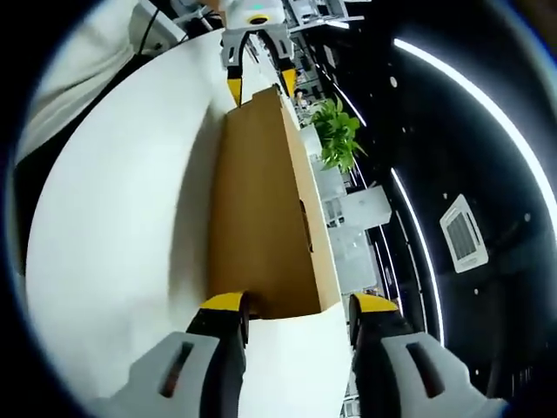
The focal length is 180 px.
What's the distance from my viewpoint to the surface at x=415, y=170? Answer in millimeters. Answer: Approximately 2857 mm.
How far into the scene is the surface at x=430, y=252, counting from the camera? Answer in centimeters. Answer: 287.1 cm or so.
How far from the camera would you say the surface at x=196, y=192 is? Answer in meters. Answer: About 0.167 m.
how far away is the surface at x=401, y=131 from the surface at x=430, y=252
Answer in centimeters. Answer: About 246.5 cm.
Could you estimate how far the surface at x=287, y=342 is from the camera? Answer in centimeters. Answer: It's 23.9 cm away.
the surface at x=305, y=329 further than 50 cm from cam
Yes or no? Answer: No.
